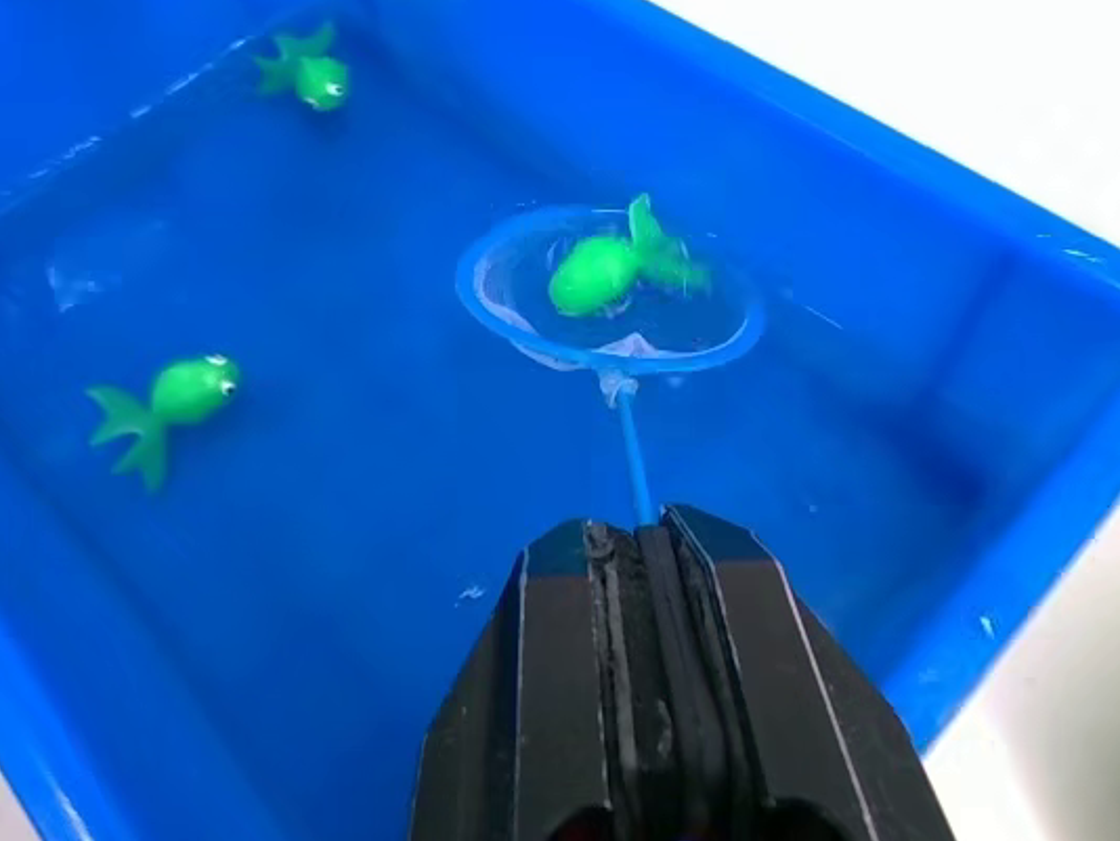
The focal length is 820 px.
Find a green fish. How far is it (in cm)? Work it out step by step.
Position in the image: (602, 273)
Opposite edges: (577, 316), (677, 239)
Apparent size = sqrt((677 - 577)^2 + (316 - 239)^2) = 126 px
Physical size: about 3.2 cm
Distance = focal length * physical size / apparent size = 820 * 3.2 / 126 = 20.8 cm
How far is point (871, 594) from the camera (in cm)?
17.4
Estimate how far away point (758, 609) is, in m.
0.068
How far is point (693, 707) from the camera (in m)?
0.062
